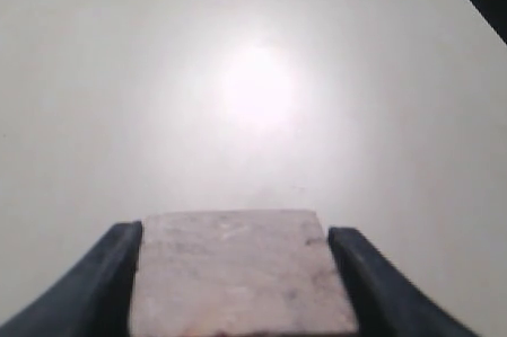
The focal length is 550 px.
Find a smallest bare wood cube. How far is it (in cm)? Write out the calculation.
Pixel: (243, 328)
Opposite edges: (131, 312), (352, 312)
Size in pixels = 352 − 131 = 221 px
Actual size ≈ 3.5 cm
Distance from the camera = focal length × actual size / size in pixels = 550 × 3.5 / 221 = 8.7 cm
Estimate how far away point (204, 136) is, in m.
0.53
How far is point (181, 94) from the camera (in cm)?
59.4
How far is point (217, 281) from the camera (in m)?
0.09
